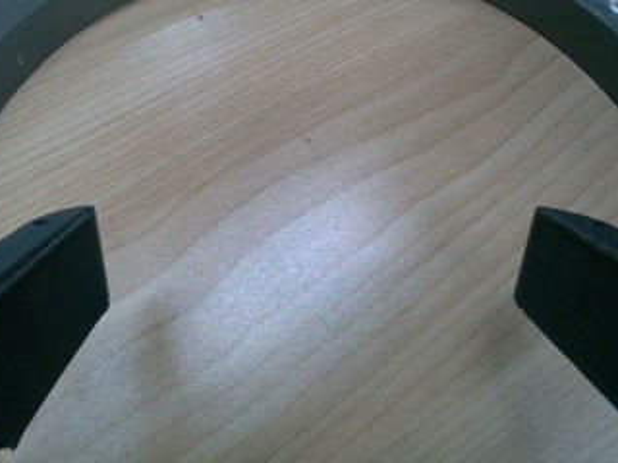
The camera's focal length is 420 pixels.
(1) Would you say the spot at pixel (x=157, y=415) lies more than 200 millimeters from where the camera is? Write 1 for yes and 0 for no.
Solution: 0
(2) Quick one: depth of the spot at pixel (x=141, y=153) in millimeters? Answer in a sentence.
Solution: I'd estimate 134 millimeters.
(3) Can you estimate how far the spot at pixel (x=190, y=193) is from the spot at pixel (x=157, y=415) in millimeters? Tell me briefly.
Solution: Just about 64 millimeters.
